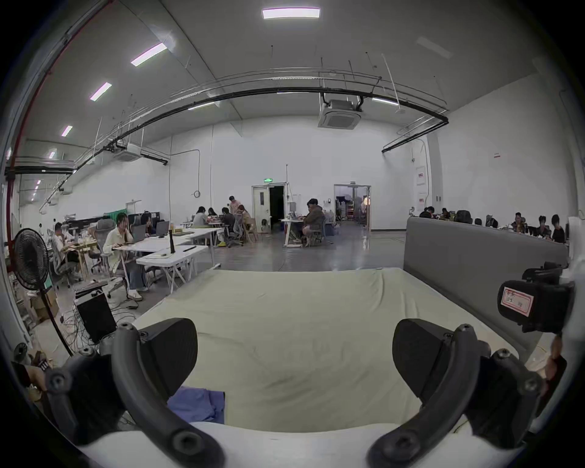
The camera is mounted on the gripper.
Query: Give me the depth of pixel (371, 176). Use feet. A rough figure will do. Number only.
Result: 23
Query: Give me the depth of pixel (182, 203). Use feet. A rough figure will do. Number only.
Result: 24
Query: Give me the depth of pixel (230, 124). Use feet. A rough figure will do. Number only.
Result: 22
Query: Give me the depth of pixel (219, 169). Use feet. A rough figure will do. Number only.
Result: 23
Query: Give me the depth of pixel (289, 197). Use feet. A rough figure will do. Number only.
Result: 24
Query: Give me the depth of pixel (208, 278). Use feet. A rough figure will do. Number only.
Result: 5
